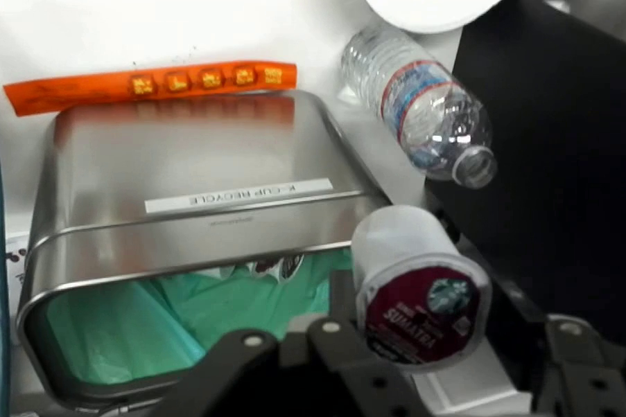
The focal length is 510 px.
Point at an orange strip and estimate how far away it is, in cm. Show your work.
Pixel: (39, 95)
Opposite edges: (9, 100), (296, 71)
Size in the image = √((296 − 9)² + (100 − 71)²) = 288 px
Physical size ≈ 22.2 cm
Distance = focal length × physical size ÷ size in the image = 510 × 22.2 ÷ 288 = 39.3 cm
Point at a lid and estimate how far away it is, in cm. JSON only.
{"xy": [206, 182], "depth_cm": 33.3}
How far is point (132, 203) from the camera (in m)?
0.311
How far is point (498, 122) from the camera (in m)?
0.434
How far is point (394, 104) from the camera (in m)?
0.360
